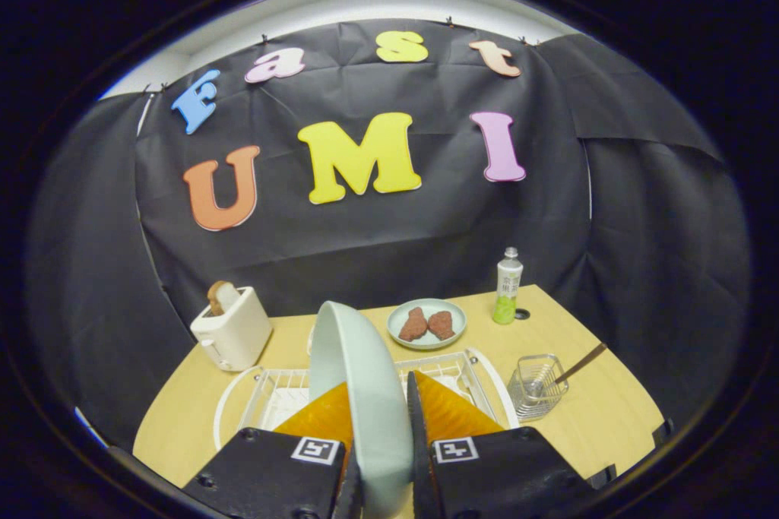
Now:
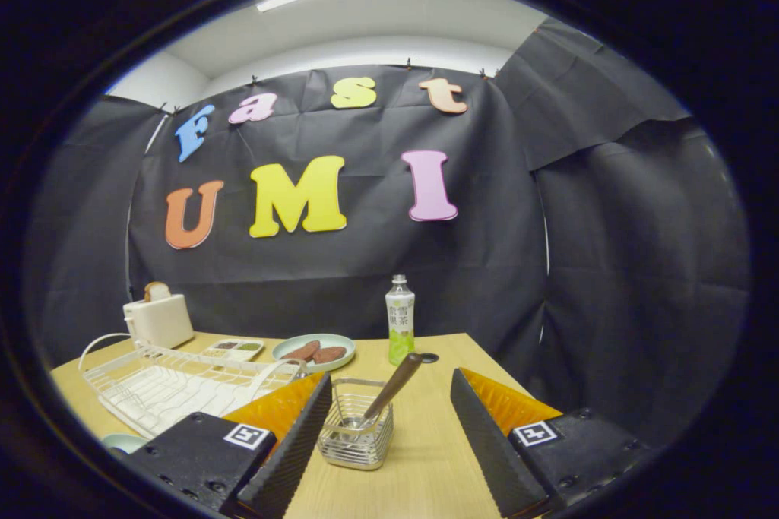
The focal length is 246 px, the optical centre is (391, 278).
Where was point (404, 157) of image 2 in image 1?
[473, 118]
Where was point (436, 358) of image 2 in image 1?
[527, 313]
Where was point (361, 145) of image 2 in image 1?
[424, 102]
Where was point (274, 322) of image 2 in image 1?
[352, 291]
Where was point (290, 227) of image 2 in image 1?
[359, 190]
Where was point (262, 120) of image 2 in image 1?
[293, 75]
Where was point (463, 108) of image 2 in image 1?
[516, 72]
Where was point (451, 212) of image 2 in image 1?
[521, 173]
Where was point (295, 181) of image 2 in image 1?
[357, 140]
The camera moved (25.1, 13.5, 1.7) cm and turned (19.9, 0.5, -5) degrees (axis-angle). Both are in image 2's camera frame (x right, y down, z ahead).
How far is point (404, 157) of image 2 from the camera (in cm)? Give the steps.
Match in image 1: (473, 118)
Lens distortion: too large to triangulate
Depth: about 74.5 cm
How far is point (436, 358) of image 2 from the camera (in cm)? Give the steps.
Match in image 1: (527, 313)
Lens distortion: too large to triangulate
Depth: about 49.4 cm
